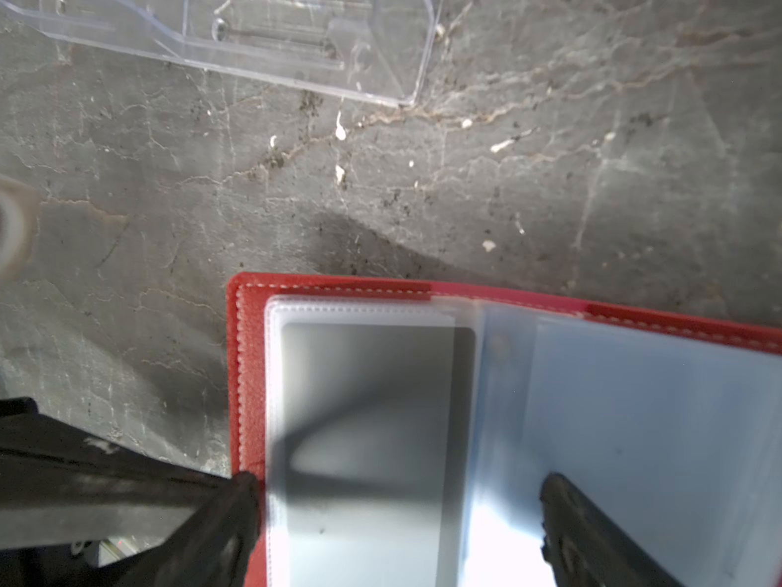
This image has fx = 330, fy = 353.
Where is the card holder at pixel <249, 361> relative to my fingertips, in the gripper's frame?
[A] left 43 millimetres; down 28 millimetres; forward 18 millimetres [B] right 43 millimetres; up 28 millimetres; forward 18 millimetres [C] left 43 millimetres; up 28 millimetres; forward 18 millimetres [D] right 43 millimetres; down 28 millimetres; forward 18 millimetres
[C]
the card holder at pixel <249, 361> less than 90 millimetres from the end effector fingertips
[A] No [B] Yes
[B]
